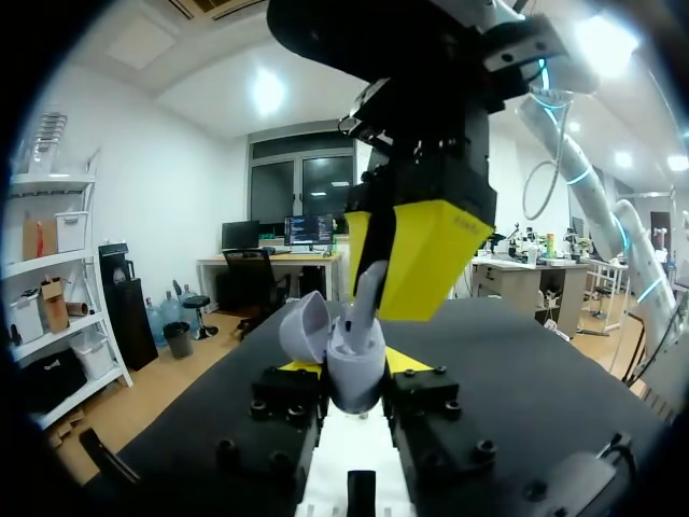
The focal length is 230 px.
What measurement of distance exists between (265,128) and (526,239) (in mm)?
3654

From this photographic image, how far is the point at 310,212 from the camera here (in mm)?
3030

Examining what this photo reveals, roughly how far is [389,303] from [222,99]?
109.61 inches

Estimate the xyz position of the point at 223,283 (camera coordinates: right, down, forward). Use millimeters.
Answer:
(-1736, 271, 2634)

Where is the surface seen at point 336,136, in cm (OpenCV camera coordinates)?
(-25.9, -179.8, 284.5)

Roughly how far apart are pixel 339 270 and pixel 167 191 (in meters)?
2.267

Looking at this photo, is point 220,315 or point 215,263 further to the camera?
point 220,315

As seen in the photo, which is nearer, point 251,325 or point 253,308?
point 251,325

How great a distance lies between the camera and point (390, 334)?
451 millimetres

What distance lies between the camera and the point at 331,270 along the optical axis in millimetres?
2221

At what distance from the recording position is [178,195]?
187.9cm

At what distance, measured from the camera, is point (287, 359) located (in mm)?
353

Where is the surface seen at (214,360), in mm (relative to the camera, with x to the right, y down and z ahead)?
(-1148, 795, 1478)

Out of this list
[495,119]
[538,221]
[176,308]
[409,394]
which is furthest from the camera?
[538,221]

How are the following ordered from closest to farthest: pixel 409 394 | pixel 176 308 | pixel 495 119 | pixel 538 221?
1. pixel 409 394
2. pixel 176 308
3. pixel 495 119
4. pixel 538 221

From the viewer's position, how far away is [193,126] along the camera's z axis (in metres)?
1.872

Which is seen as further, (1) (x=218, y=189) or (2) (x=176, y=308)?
(1) (x=218, y=189)

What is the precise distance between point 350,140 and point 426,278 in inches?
128.53

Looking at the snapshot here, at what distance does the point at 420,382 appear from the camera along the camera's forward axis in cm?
7.3

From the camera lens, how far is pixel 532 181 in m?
2.280

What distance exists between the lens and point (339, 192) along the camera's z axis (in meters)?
2.950

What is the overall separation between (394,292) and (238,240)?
9.706 feet

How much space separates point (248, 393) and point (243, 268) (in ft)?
5.717
